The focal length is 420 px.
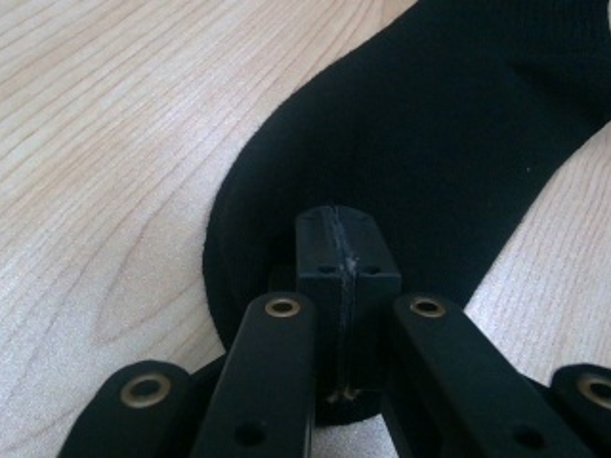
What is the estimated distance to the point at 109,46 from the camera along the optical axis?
0.14 metres

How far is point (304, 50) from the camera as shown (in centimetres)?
15.2

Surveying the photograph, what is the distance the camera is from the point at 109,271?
0.10 metres

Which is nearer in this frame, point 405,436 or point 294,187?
point 405,436

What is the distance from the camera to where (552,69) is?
16.0 cm

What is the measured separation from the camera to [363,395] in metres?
0.08

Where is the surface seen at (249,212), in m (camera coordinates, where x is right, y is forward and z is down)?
(-0.014, 0.099, -0.004)

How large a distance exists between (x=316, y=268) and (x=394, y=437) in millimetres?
33

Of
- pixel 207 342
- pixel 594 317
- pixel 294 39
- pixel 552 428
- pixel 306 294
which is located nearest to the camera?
pixel 552 428

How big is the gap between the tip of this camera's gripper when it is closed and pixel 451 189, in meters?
0.04

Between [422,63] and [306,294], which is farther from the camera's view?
[422,63]

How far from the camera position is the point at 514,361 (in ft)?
0.36

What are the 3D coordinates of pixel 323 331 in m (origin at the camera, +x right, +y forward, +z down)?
(0.003, 0.080, 0.020)

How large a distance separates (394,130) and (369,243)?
0.07 metres

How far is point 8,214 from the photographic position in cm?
10.6

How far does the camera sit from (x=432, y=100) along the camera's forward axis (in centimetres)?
14.8

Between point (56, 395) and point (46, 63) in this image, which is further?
point (46, 63)

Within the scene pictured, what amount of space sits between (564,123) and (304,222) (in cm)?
11.8

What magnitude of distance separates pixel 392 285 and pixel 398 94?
9.1 cm

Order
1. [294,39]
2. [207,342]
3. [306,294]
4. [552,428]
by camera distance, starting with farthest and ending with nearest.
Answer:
[294,39] → [207,342] → [306,294] → [552,428]

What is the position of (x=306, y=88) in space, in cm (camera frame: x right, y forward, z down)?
(0.0, 14.1, -4.8)

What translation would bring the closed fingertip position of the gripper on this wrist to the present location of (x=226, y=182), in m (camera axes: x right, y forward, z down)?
(-0.029, 0.007, -0.021)

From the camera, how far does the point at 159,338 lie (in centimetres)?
9.9

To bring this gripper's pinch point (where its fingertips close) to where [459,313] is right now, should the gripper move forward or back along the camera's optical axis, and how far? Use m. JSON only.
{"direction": "back", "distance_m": 0.041}

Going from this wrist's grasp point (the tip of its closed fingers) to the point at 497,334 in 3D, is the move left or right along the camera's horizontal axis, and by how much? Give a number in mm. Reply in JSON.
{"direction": "right", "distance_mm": 46}

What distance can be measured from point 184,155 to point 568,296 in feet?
0.40

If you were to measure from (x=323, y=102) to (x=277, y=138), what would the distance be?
0.03 m
